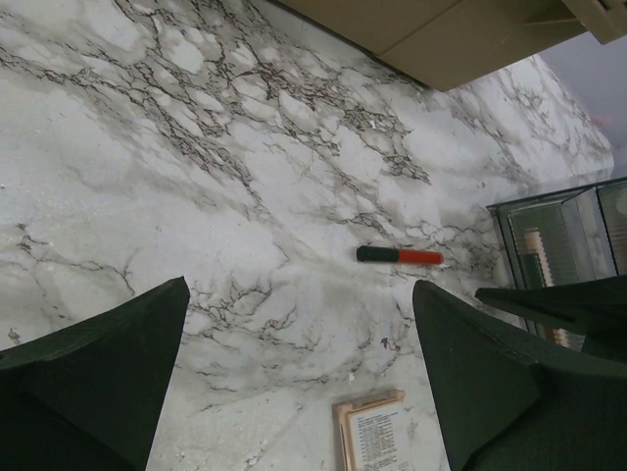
the spot at column 467, row 59 camera depth: 34.9 cm.
depth at the spot at column 17, row 300: 18.7 cm.
the spot at column 602, row 144 depth estimate: 74.7 cm.
the spot at column 454, row 397 ↔ the spot at column 79, row 396 distance: 9.4 cm.
depth to the spot at column 79, row 396: 8.2 cm.
